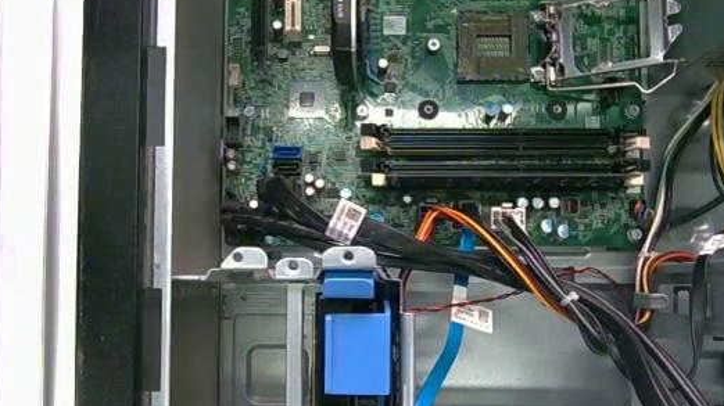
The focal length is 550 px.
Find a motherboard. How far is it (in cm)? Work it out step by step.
Pixel: (397, 83)
Edge pixels: (225, 85), (637, 85)
Size in pixels = 637 − 225 = 412 px
Real size ≈ 23.3 cm
Distance from the camera = focal length × real size / size in pixels = 550 × 23.3 / 412 = 31.1 cm
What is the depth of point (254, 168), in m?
0.322
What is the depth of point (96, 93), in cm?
16.7
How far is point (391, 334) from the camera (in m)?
0.182
